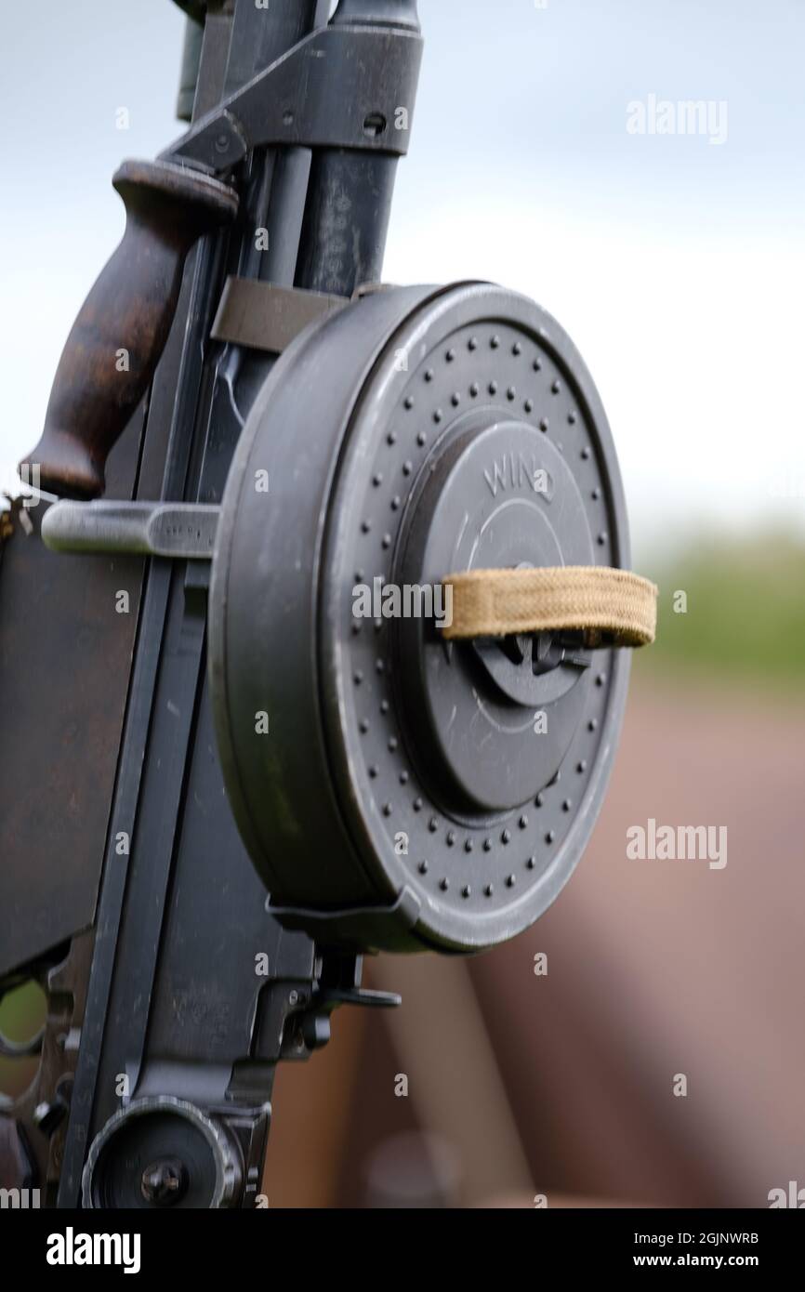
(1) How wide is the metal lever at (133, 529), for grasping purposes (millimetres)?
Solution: The metal lever at (133, 529): about 17 millimetres.
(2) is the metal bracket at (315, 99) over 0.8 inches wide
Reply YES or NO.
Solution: YES
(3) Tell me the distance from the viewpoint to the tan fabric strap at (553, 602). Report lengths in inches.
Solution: 27.3 inches.
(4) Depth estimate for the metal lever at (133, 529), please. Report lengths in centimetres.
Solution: The camera is 77.5 centimetres from the metal lever at (133, 529).
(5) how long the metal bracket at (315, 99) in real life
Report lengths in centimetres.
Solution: My estimate is 9.7 centimetres.
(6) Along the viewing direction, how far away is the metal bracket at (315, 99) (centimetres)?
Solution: Approximately 78.9 centimetres.
